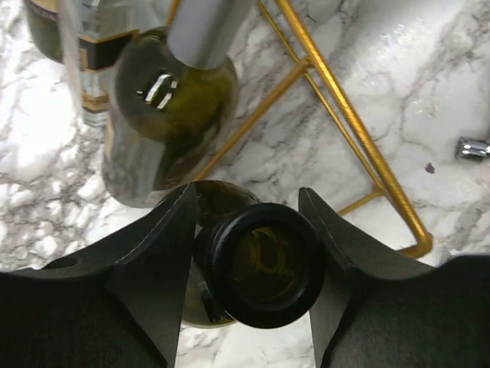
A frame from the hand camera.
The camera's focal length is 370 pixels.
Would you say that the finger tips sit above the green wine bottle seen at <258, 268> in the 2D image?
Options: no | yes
yes

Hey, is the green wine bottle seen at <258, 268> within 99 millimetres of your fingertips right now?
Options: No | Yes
Yes

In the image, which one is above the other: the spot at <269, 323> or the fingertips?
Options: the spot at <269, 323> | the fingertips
the fingertips

